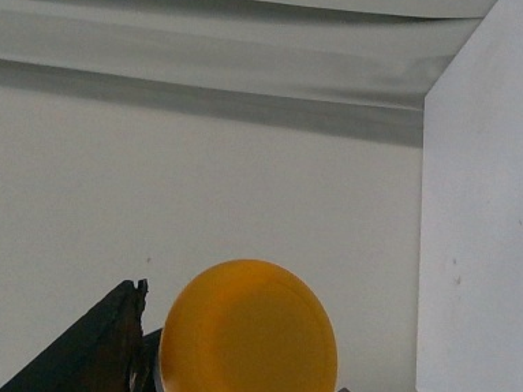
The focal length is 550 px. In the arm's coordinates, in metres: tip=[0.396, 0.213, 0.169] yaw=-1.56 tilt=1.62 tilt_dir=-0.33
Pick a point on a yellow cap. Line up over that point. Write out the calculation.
Yellow cap: at (249, 342)
Spot straight below the gripper: (340, 282)
Gap right in the image ≈ -0.013 m
Gap up in the image ≈ -0.004 m
Image right, in the arm's axes = (cos(yaw), sin(yaw)) = (cos(-1.56), sin(-1.56)) = (0.011, -1.000)
Image up, in the arm's axes = (-sin(yaw), cos(yaw)) = (1.000, 0.011)
Move = gap right × image right + gap up × image up = -0.013 × (0.011, -1.000) + (-0.004) × (1.000, 0.011) = (-0.004, 0.013) m
New position = tip + move = (0.396, 0.213) + (-0.004, 0.013) = (0.392, 0.226) m
Distance to move = √((-0.004)² + 0.013²) = 0.014 m
Lined up already (within 0.02 m)? 0.014 < 0.02, so yes
